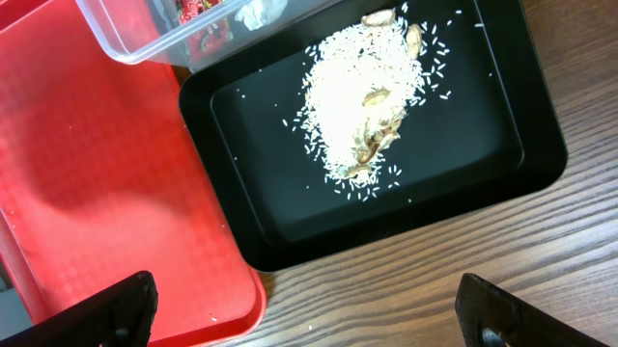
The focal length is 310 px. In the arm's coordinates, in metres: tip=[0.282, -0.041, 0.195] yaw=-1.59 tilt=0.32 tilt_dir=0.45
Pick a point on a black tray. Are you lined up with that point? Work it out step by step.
Black tray: at (479, 150)
Where the gripper would land: (339, 179)
Gap right in the picture ≈ 0.119 m
Gap up in the picture ≈ 0.029 m
Picture right, in the arm's axes = (cos(yaw), sin(yaw)) = (cos(-1.59), sin(-1.59)) = (-0.019, -1.000)
Picture up, in the arm's axes = (-sin(yaw), cos(yaw)) = (1.000, -0.019)
Move = gap right × picture right + gap up × picture up = 0.119 × (-0.019, -1.000) + 0.029 × (1.000, -0.019) = (0.027, -0.120) m
New position = tip + move = (0.282, -0.041) + (0.027, -0.120) = (0.309, -0.161) m
Length of the move = √(0.027² + (-0.120)²) = 0.123 m
Lined up (within 0.02 m)? 0.123 ≥ 0.02, so no
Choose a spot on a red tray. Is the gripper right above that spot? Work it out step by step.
Red tray: at (110, 207)
Where the gripper would land: (339, 179)
Gap right in the picture ≈ -0.250 m
Gap up in the picture ≈ -0.041 m
Picture right, in the arm's axes = (cos(yaw), sin(yaw)) = (cos(-1.59), sin(-1.59)) = (-0.019, -1.000)
Picture up, in the arm's axes = (-sin(yaw), cos(yaw)) = (1.000, -0.019)
Move = gap right × picture right + gap up × picture up = -0.250 × (-0.019, -1.000) + (-0.041) × (1.000, -0.019) = (-0.036, 0.251) m
New position = tip + move = (0.282, -0.041) + (-0.036, 0.251) = (0.246, 0.210) m
Length of the move = √((-0.036)² + 0.251²) = 0.254 m
Lined up (within 0.02 m)? 0.254 ≥ 0.02, so no
